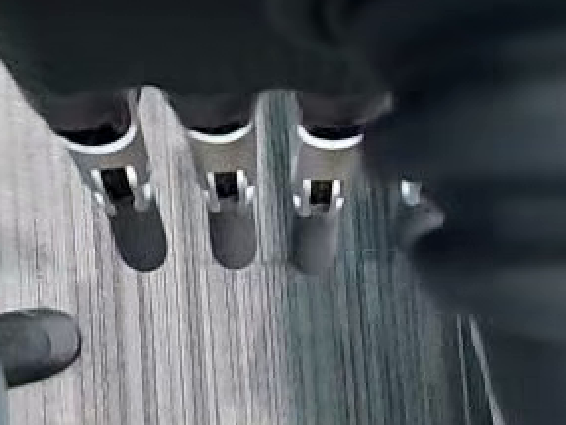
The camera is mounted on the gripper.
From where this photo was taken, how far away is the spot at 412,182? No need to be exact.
Looking through the camera, the spot at 412,182 is about 3 in away.

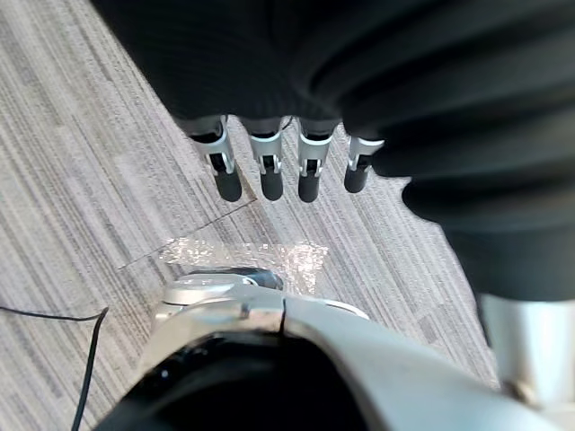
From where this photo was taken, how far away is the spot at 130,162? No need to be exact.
Looking through the camera, the spot at 130,162 is about 22 in away.

